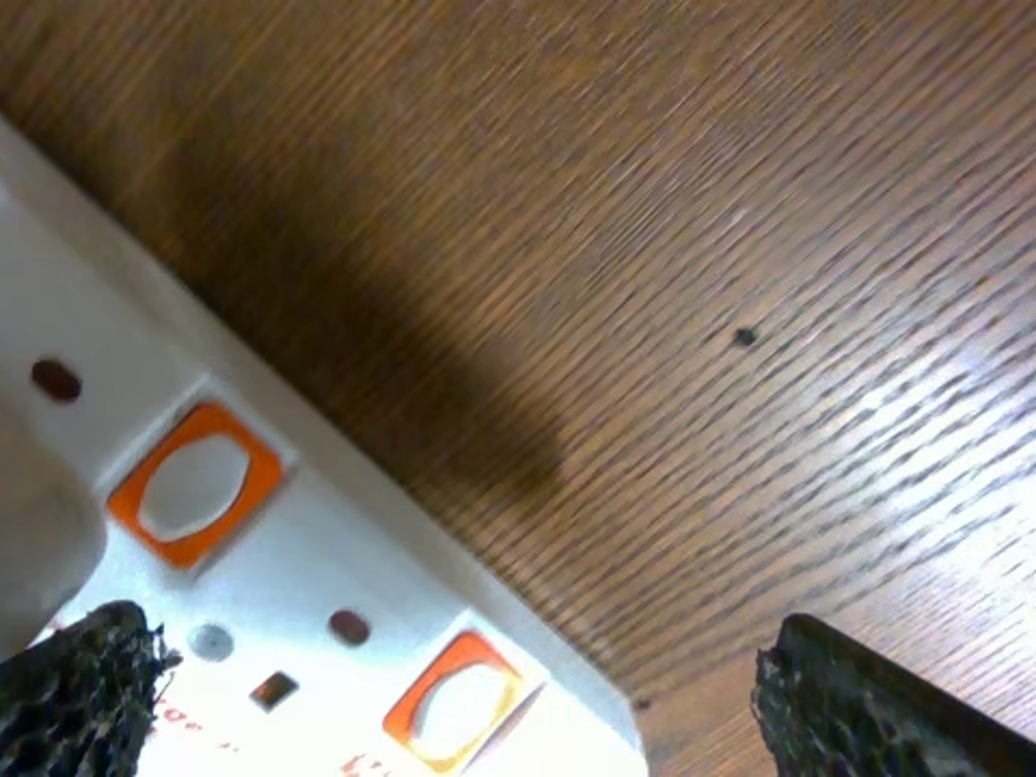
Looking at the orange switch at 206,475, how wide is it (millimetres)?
22 mm

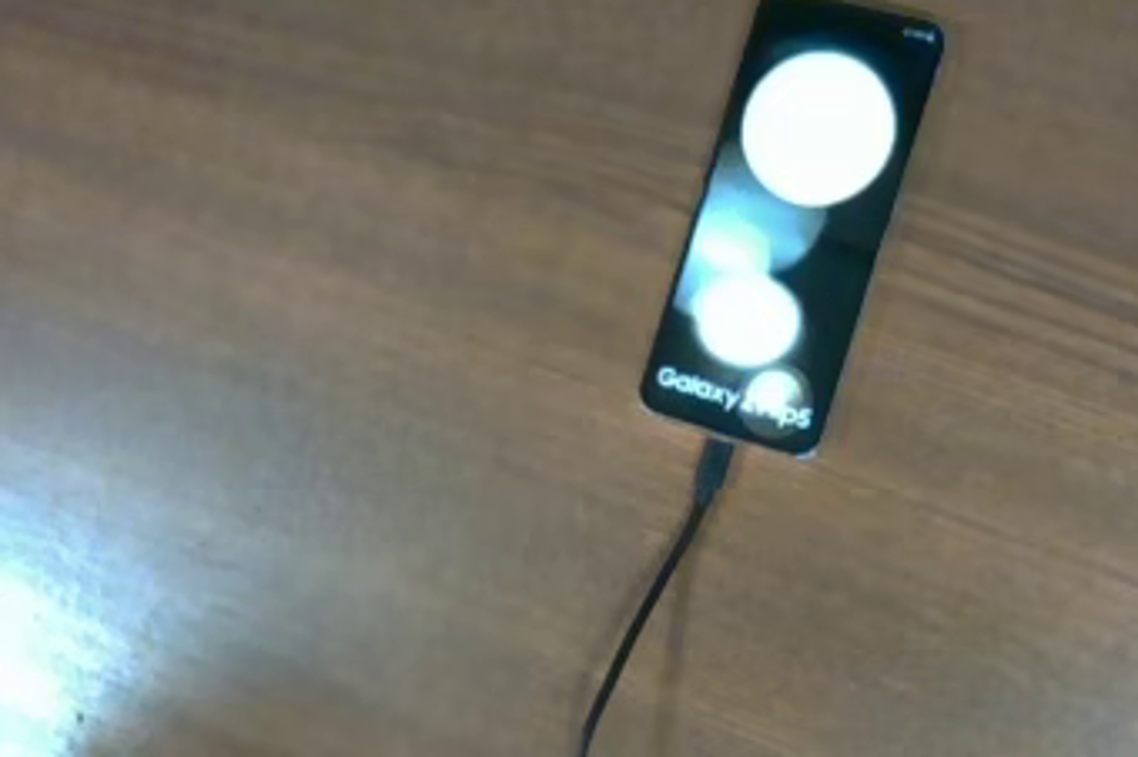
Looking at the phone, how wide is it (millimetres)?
69 mm

